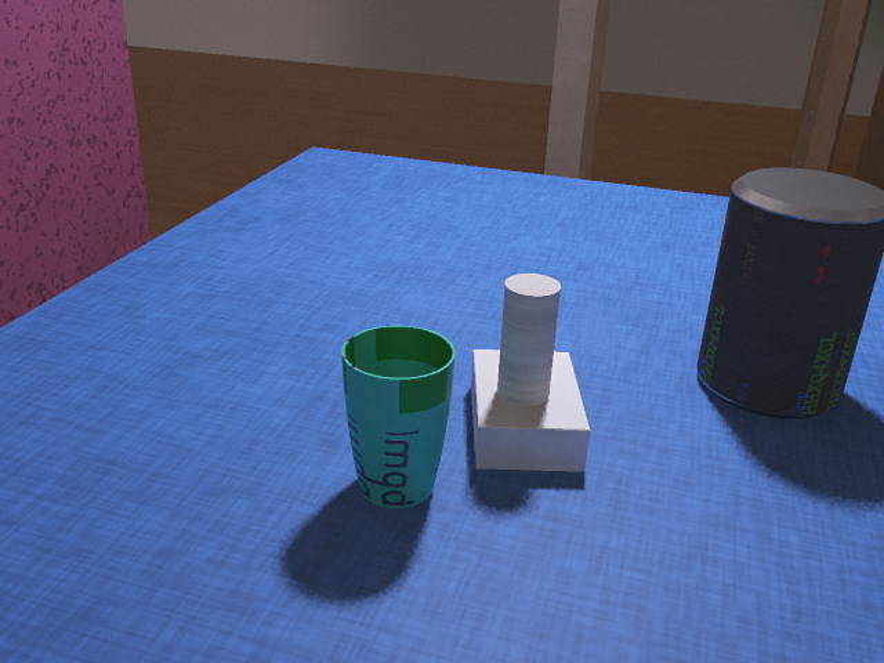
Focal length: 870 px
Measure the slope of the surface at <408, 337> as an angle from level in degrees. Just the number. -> 89
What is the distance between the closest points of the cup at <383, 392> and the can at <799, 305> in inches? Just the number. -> 6.2
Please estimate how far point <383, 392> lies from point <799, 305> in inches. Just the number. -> 8.1
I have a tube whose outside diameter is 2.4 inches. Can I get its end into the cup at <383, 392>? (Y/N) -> N
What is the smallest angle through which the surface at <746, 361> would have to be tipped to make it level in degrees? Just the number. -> 90
